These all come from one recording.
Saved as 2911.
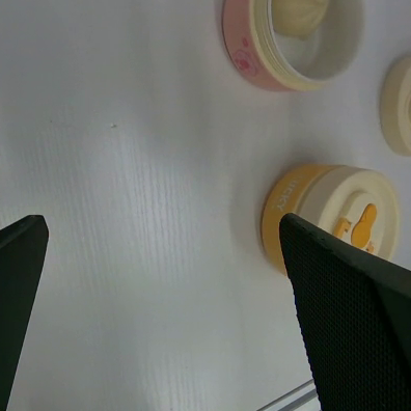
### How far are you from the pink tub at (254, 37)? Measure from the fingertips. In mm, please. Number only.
209

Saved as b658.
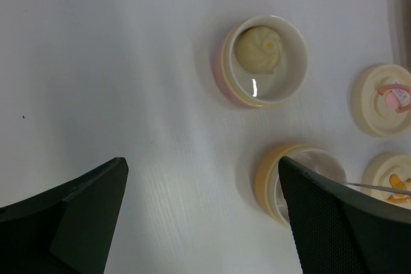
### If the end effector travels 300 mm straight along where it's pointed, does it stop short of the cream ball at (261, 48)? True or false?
False.

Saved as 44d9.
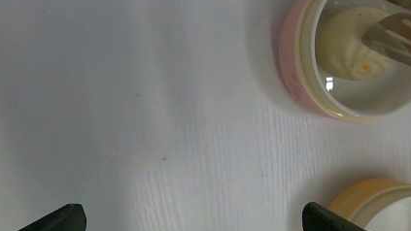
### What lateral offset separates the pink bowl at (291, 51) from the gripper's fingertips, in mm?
right 74

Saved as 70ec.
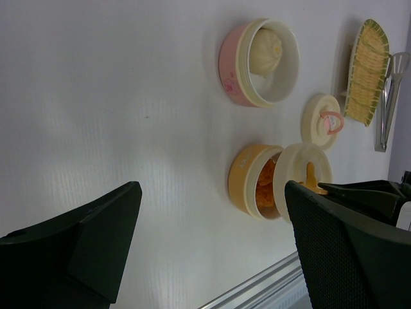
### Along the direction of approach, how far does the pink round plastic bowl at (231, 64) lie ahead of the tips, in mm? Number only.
208

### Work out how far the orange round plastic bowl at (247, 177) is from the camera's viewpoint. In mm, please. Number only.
353

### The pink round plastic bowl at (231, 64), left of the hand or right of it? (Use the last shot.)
right

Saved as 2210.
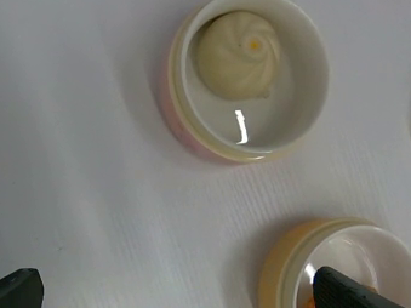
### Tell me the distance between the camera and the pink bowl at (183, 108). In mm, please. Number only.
310

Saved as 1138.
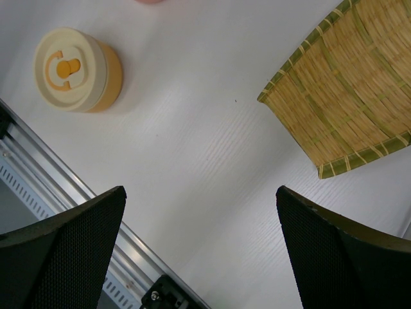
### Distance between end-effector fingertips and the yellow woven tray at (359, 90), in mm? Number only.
253

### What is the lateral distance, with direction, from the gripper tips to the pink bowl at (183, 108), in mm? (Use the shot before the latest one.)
right 6

